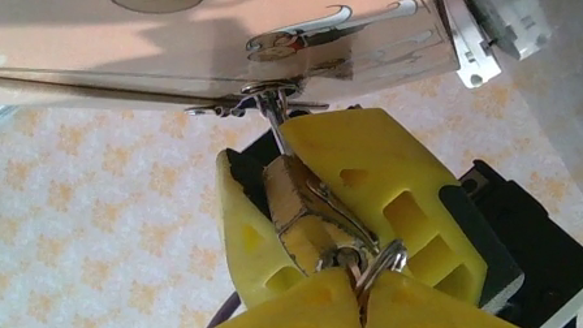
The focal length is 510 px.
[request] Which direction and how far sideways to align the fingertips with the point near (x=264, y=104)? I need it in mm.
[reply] 31 left
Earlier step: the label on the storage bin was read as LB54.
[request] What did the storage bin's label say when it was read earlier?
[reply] The storage bin's label said LB54.
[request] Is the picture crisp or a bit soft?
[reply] A bit soft and grainy
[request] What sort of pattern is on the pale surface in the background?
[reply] It has a scattered orange floral pattern.
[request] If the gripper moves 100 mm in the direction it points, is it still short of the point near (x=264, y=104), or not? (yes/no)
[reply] no
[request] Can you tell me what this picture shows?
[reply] Yellow gripper fingers are holding a small brownish object with metal parts beside a shiny, pale peach-coloured item, above a floral-patterned surface.
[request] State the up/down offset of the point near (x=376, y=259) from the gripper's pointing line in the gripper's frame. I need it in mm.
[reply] 5 up
